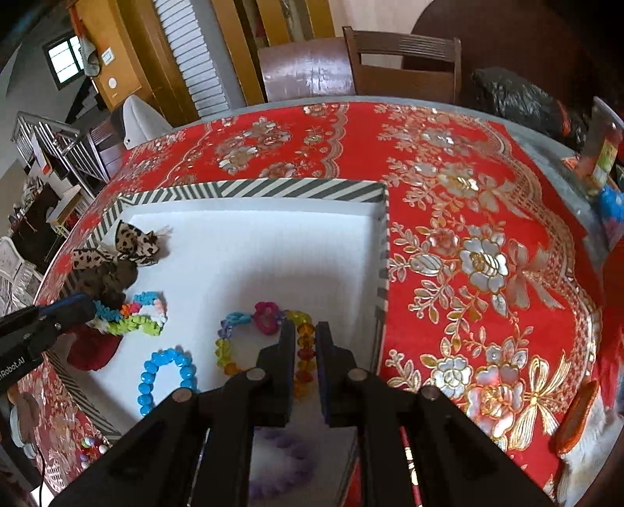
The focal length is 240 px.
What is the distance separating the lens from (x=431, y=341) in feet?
0.420

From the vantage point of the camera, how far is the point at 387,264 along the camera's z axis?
0.396 feet

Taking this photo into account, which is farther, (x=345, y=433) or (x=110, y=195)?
(x=110, y=195)

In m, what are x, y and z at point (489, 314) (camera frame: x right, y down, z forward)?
(0.131, 0.033, 0.126)

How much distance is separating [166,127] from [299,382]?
42.21 inches

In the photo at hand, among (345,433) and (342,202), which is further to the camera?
(342,202)

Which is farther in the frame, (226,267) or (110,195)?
(110,195)

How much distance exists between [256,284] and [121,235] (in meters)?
0.133

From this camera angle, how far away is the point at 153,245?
185mm

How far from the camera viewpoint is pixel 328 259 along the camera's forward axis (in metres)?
0.173

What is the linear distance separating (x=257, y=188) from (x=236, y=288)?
8.6 cm

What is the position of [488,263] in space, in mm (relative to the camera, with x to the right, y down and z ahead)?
(148, -3, 146)

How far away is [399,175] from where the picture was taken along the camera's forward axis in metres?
0.218

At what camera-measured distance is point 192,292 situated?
0.588ft

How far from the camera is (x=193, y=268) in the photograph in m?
0.193

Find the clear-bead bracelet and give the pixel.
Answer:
(265, 324)

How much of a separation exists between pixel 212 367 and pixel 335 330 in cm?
8.5

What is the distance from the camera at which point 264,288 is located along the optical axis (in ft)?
0.557
